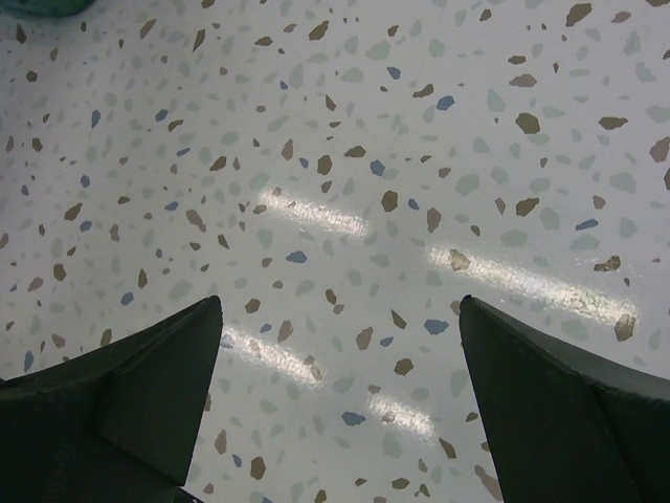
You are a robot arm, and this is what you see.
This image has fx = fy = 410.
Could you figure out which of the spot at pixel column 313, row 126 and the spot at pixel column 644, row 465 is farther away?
The spot at pixel column 313, row 126.

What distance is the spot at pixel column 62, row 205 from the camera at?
0.454 m.

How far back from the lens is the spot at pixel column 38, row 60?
0.496 m.

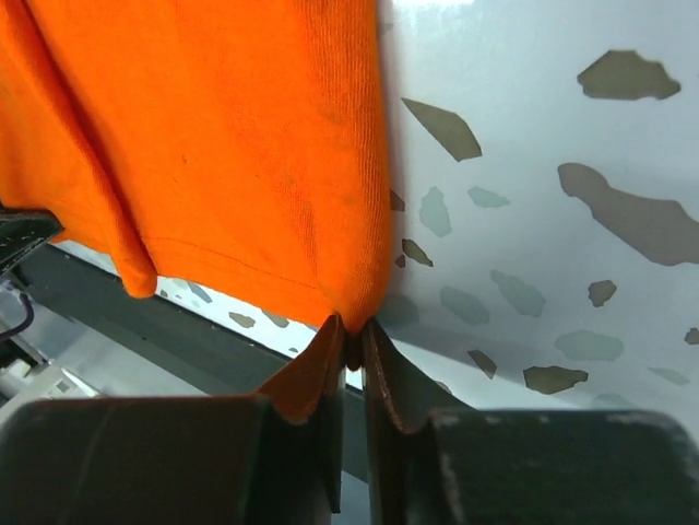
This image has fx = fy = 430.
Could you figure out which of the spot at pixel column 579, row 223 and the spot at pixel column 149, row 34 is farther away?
The spot at pixel column 149, row 34.

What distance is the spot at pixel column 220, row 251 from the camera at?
0.156 m.

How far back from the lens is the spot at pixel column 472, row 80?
0.076 m.

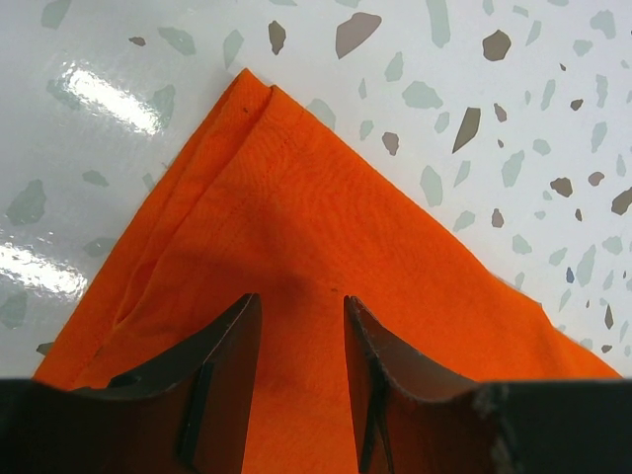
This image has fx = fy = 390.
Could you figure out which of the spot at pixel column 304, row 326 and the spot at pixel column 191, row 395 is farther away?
The spot at pixel column 304, row 326.

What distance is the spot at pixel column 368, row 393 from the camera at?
0.079 m.

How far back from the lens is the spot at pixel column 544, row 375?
0.218 m.

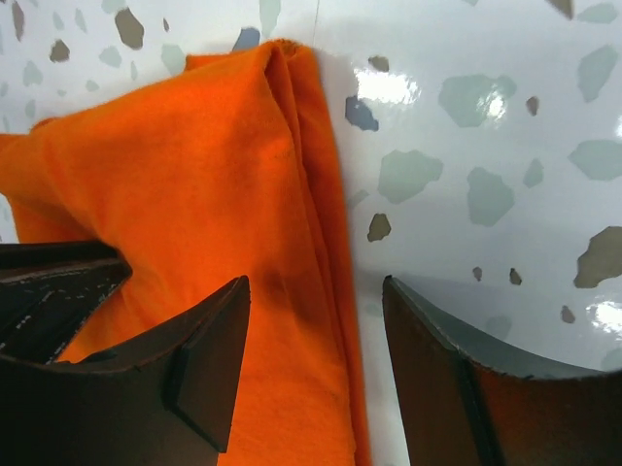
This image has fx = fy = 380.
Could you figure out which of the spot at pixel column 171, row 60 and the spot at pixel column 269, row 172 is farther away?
The spot at pixel column 171, row 60.

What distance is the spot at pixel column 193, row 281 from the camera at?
0.176 m.

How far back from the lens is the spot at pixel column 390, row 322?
0.136 m.

